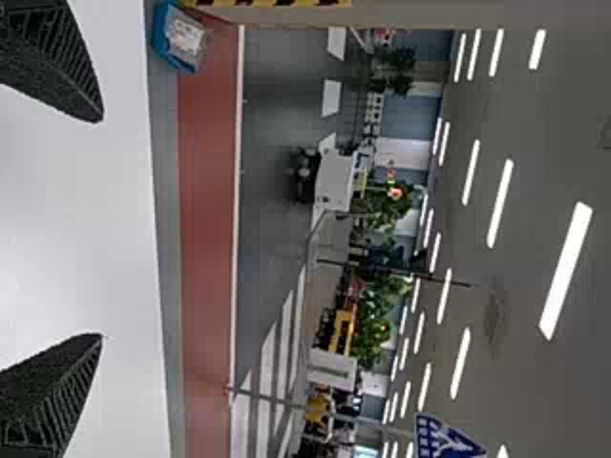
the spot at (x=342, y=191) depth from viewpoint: 506.8 cm.
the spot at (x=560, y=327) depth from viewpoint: 382.3 cm.
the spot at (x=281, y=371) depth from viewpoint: 593.8 cm.
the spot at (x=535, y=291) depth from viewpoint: 449.4 cm.
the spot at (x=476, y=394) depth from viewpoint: 596.0 cm.
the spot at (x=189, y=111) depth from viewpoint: 219.1 cm.
